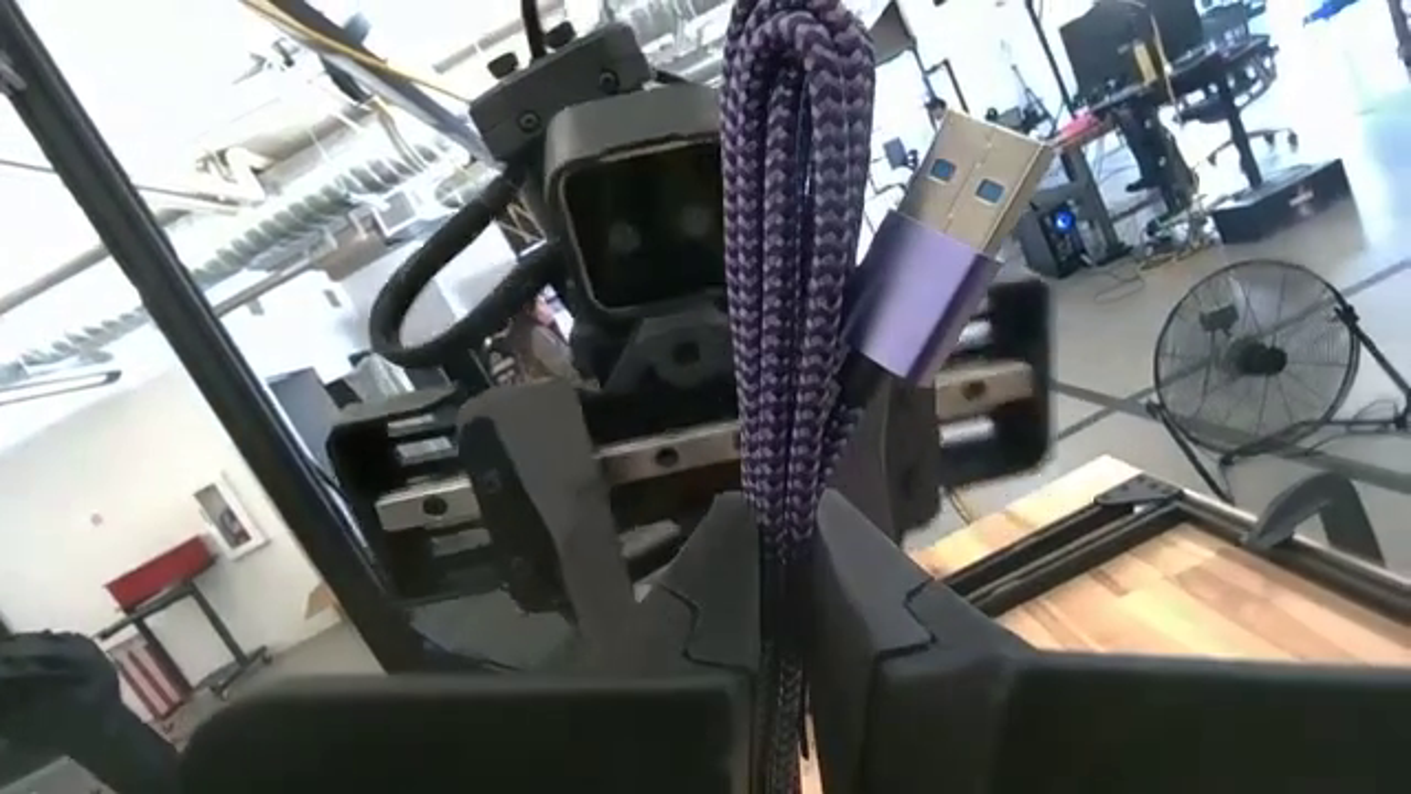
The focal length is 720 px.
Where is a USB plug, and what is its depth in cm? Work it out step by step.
Pixel: (929, 267)
Edge pixels: (863, 397), (999, 127)
Apparent size = √((999 − 863)² + (397 − 127)²) = 302 px
Physical size ≈ 3.6 cm
Distance from the camera = focal length × physical size ÷ apparent size = 720 × 3.6 ÷ 302 = 8.6 cm
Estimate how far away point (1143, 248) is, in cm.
435.3
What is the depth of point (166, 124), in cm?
324.0
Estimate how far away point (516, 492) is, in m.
0.157
